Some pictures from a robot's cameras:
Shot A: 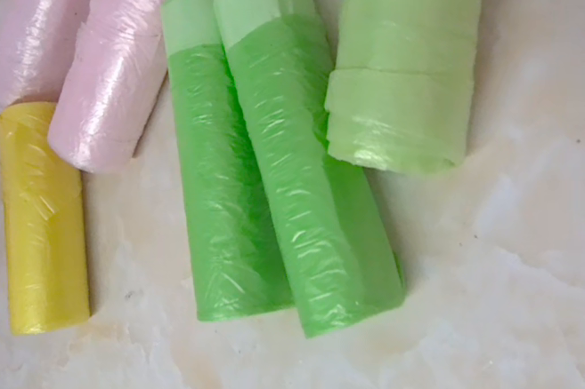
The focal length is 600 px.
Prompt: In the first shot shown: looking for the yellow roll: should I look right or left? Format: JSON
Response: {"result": "left"}

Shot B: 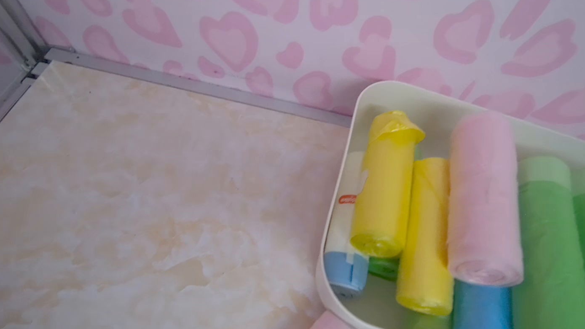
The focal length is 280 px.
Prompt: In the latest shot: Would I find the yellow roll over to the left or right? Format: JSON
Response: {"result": "right"}

